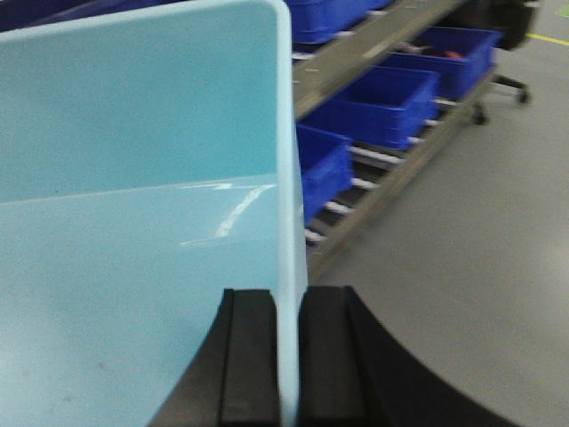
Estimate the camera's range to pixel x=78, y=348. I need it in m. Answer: 0.211 meters
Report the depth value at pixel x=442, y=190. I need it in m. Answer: 1.124 meters
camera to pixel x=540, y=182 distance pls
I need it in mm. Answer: 1139 millimeters
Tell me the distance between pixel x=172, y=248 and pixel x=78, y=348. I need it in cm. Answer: 6.4 centimeters
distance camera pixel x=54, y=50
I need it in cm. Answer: 21.9 centimeters
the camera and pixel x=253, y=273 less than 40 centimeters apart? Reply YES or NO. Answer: YES
